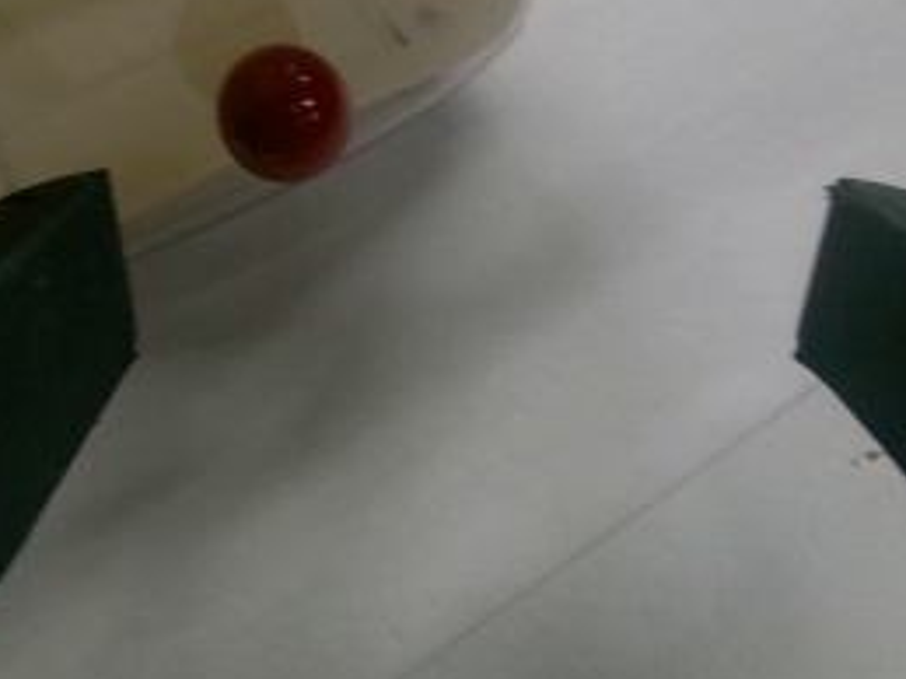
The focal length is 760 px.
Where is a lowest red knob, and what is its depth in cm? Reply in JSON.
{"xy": [281, 113], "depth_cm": 9.4}
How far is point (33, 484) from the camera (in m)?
0.072
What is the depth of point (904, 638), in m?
0.129
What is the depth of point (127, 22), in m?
0.085
